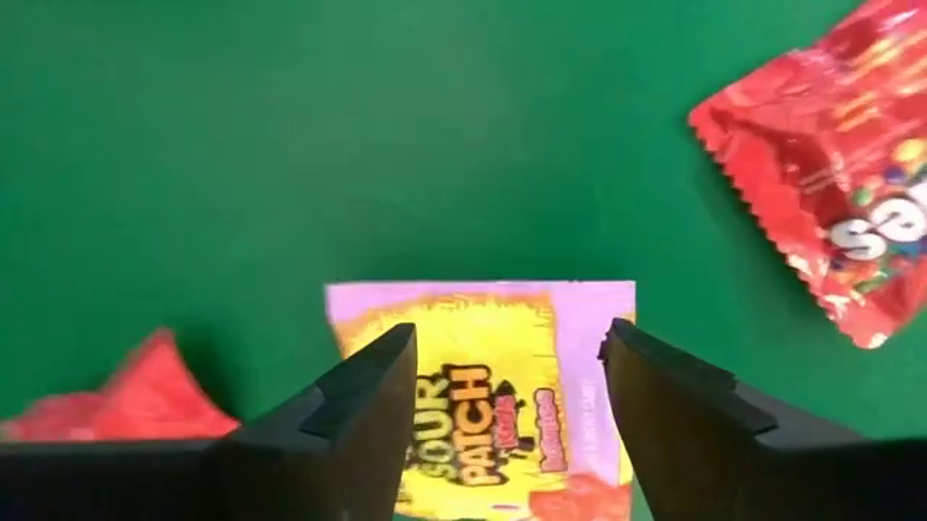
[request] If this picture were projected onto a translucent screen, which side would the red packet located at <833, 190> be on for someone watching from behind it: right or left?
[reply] left
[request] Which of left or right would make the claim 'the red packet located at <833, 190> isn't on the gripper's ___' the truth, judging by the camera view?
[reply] left
